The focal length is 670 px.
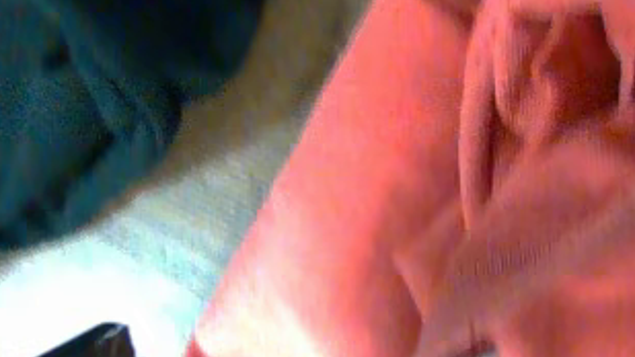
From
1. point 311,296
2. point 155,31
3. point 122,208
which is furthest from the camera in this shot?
point 122,208

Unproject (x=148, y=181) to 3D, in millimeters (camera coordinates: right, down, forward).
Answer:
(-53, 0, 232)

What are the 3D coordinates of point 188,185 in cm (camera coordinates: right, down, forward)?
(-4.0, 0.2, 22.6)

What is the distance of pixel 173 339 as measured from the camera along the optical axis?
22.6 centimetres

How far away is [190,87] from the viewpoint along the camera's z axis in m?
0.20

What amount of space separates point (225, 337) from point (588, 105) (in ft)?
0.38

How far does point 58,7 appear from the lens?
18.2 centimetres

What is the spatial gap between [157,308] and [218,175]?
4.7 centimetres

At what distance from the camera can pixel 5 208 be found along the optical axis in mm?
224

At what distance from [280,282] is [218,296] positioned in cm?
2.8

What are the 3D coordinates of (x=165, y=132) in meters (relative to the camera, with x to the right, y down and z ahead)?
(-0.041, -0.013, 0.197)

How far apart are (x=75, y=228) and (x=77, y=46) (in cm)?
7.6

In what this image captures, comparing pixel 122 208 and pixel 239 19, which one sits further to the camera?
pixel 122 208

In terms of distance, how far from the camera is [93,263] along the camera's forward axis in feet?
0.79

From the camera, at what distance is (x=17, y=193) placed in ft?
0.72

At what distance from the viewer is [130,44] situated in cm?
18.6

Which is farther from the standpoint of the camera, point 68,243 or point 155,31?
point 68,243

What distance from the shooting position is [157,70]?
0.19m

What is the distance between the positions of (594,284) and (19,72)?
7.20 inches

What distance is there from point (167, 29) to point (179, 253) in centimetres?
7.3

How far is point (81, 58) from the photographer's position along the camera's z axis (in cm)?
18.5

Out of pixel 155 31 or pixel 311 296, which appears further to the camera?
pixel 155 31

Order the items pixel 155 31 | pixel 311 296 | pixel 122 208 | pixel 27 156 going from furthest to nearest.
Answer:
pixel 122 208 > pixel 27 156 > pixel 155 31 > pixel 311 296
